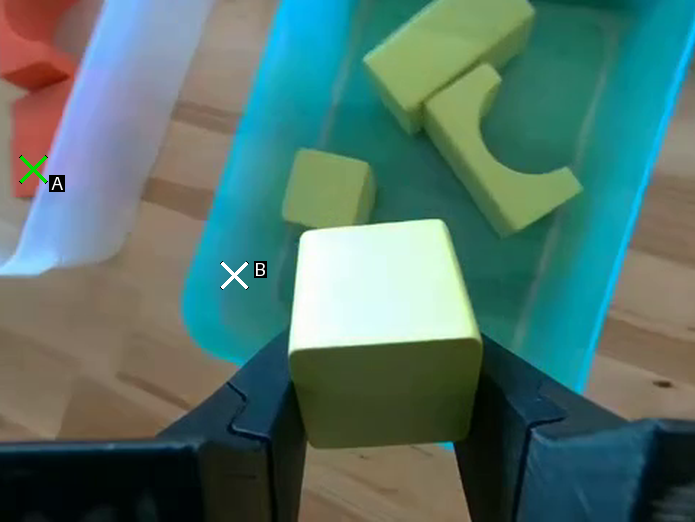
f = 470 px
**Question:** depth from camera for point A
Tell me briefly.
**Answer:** 22 cm.

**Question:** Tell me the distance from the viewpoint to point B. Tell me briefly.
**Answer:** Roughly 18 cm from the viewpoint.

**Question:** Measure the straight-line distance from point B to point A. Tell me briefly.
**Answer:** Looks like 12 cm.

